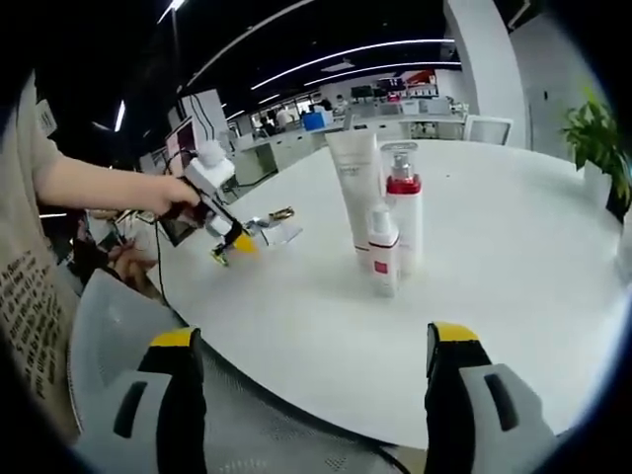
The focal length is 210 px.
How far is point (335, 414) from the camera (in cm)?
14.0
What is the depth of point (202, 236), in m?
0.567
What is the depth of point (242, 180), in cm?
370.5
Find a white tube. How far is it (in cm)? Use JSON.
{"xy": [354, 148], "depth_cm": 21.2}
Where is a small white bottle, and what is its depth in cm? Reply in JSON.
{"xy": [382, 229], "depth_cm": 19.5}
